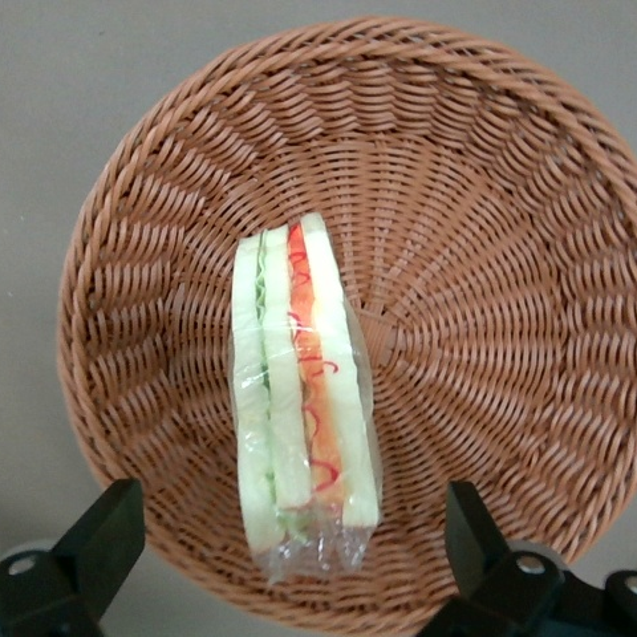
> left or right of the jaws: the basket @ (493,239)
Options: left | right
right
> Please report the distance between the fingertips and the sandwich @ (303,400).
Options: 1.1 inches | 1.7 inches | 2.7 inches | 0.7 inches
1.7 inches
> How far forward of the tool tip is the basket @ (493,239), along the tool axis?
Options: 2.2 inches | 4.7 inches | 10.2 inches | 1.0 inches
4.7 inches
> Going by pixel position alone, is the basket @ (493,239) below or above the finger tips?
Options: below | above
above
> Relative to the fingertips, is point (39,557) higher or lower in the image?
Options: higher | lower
lower
